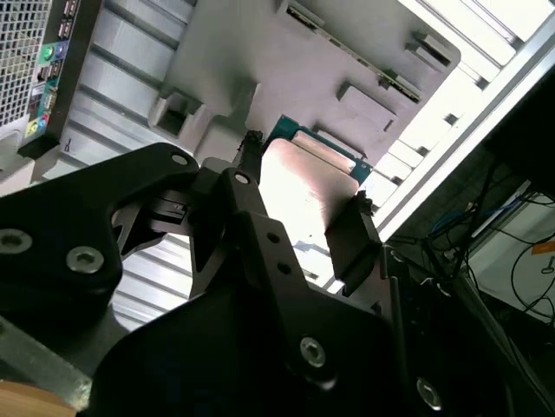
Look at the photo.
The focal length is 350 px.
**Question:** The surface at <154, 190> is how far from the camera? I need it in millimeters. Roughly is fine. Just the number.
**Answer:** 93

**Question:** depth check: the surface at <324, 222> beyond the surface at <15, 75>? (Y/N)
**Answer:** N.

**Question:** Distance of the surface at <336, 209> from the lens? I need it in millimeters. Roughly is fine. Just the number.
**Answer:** 152

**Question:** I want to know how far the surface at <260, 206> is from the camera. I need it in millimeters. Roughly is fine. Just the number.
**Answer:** 100

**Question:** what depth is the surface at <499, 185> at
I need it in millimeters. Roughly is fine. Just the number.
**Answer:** 1278

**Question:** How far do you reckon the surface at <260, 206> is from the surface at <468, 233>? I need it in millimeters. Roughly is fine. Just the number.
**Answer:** 1282

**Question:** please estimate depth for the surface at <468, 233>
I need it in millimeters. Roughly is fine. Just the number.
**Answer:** 1187

